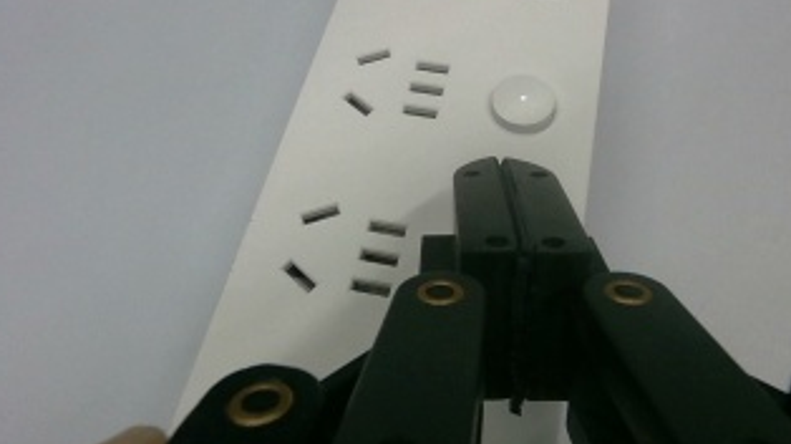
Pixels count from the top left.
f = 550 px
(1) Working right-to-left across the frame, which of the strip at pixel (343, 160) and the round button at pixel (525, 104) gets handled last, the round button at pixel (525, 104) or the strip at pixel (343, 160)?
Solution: The strip
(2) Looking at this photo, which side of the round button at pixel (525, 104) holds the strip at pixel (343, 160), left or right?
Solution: Left
